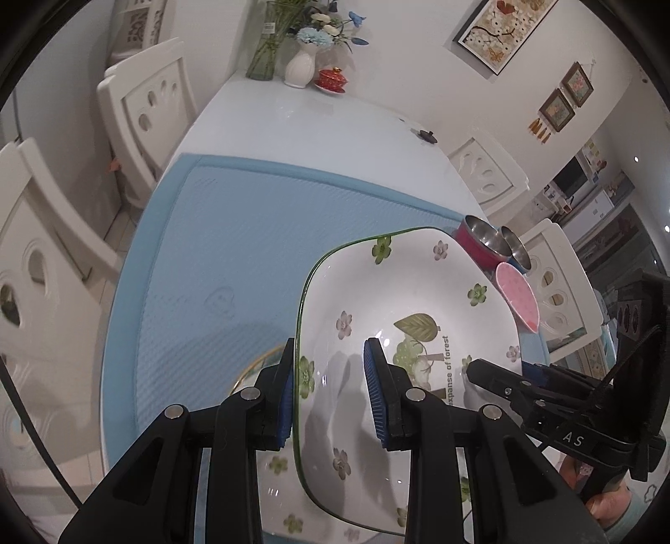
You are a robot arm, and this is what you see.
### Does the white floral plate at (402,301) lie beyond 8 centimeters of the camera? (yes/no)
yes

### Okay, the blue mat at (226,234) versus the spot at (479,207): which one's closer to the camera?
the blue mat at (226,234)

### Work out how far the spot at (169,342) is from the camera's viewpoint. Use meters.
0.194 meters

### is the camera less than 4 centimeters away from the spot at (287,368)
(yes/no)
no

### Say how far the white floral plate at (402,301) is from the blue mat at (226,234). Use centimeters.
21.1 centimeters

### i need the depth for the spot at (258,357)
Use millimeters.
223 millimeters

